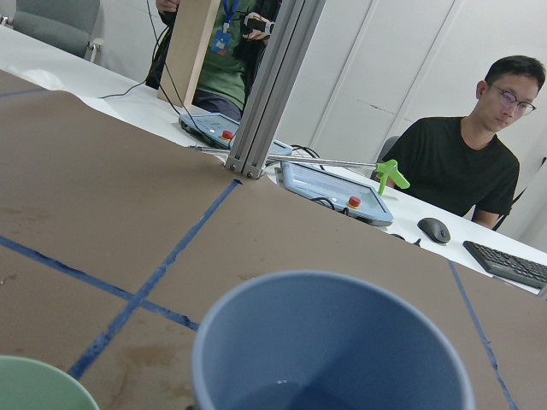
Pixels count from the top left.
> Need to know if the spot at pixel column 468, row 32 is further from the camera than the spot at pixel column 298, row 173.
Yes
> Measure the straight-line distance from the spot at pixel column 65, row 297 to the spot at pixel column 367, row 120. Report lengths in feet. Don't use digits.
Eight feet
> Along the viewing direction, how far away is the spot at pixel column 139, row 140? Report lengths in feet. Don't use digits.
Two feet
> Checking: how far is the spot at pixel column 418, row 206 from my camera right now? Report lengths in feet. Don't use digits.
Four feet
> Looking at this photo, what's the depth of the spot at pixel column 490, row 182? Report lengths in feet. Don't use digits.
Five feet
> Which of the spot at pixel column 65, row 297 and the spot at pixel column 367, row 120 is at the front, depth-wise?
The spot at pixel column 65, row 297
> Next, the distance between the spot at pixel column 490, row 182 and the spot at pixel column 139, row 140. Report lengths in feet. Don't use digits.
Four feet
